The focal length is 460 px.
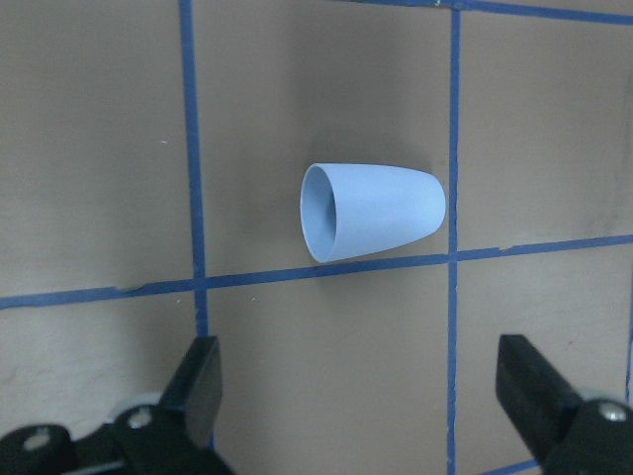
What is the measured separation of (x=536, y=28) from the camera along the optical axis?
45.5 cm

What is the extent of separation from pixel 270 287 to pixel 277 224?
5.5 centimetres

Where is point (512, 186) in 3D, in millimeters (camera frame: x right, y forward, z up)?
(189, 465, 50)

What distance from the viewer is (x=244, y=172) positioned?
0.384m

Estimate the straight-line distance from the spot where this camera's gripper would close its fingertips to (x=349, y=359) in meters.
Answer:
0.280

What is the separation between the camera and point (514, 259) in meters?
0.475

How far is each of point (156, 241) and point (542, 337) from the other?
0.403 metres

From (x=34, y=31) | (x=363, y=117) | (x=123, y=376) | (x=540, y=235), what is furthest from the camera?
(x=540, y=235)

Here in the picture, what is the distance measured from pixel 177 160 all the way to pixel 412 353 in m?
0.279

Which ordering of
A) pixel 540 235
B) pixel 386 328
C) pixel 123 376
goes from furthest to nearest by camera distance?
pixel 540 235
pixel 386 328
pixel 123 376

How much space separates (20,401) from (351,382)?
0.269m

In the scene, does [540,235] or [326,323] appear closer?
[326,323]

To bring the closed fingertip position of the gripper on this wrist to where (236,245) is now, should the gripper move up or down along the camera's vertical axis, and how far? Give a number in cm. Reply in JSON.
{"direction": "up", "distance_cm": 3.0}

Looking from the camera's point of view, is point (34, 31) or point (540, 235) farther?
point (540, 235)

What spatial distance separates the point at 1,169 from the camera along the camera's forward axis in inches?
13.02

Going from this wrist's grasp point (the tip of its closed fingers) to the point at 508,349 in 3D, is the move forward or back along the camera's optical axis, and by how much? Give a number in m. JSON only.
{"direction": "back", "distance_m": 0.024}

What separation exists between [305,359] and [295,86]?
23.8 centimetres

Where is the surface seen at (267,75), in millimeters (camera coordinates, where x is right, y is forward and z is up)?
(-47, 381, 132)

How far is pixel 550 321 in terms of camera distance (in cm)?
49.7

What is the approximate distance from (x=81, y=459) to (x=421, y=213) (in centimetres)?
30.7

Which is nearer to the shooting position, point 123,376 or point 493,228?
point 123,376

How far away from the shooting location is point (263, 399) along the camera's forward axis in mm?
407

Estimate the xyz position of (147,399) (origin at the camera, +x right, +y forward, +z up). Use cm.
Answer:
(-14.4, 37.6, -13.3)

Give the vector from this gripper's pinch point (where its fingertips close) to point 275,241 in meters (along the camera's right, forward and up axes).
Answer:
(-0.054, 0.238, 0.033)

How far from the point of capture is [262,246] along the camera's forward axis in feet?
1.293

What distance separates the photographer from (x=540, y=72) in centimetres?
46.2

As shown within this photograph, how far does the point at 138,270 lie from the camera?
365 millimetres
